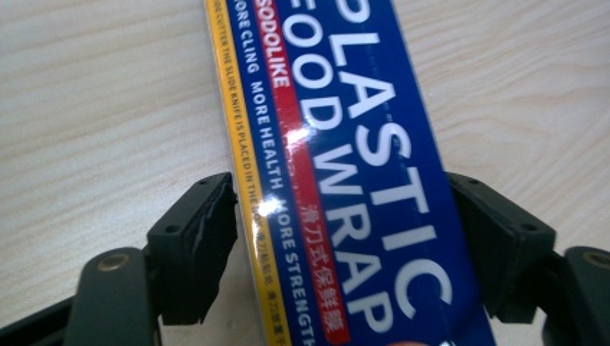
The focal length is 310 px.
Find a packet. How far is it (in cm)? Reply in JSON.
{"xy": [364, 281], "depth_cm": 8.0}
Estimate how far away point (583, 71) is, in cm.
17.1
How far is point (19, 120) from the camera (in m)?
0.109
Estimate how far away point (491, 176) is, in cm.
14.5
